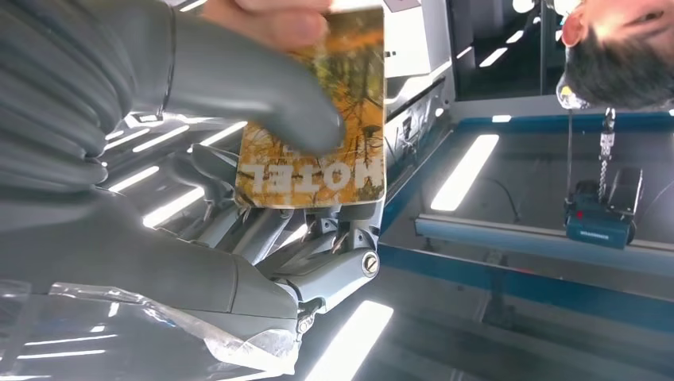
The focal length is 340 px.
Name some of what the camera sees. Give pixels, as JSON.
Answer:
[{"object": "card", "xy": [350, 143]}]

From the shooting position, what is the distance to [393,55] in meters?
4.71
